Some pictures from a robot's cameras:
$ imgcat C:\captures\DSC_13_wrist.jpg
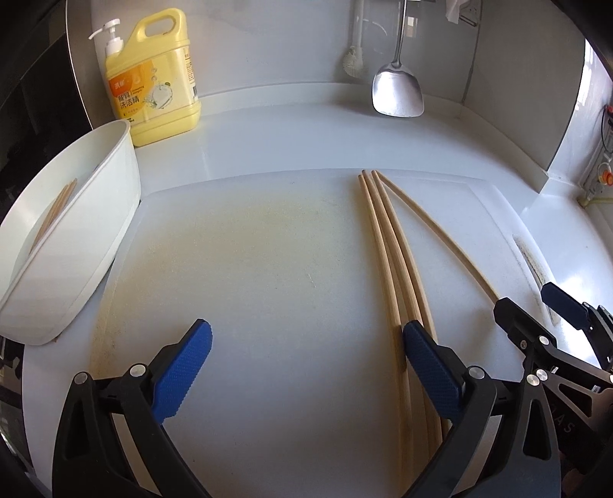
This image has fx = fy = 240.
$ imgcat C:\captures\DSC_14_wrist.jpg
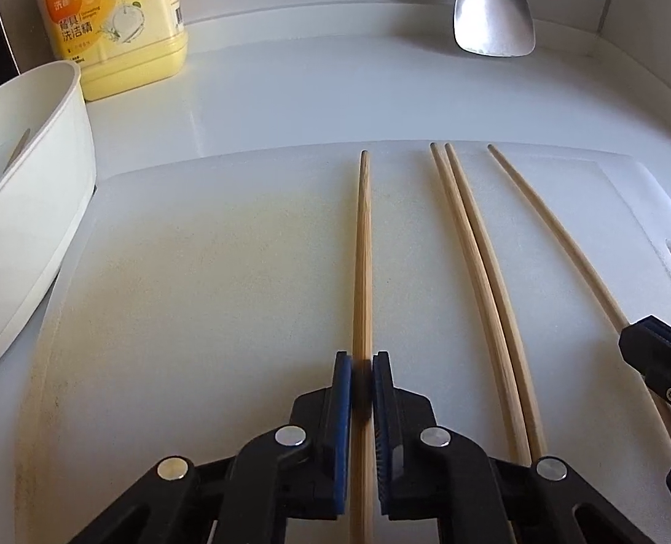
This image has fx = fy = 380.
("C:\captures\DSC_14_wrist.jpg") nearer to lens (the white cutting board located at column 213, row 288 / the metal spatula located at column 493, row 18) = The white cutting board.
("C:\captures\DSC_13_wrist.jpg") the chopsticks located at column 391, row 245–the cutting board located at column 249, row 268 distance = 90 millimeters.
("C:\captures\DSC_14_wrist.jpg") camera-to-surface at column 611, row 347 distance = 127 millimeters.
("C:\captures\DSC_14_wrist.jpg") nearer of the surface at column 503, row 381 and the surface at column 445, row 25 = The surface at column 503, row 381.
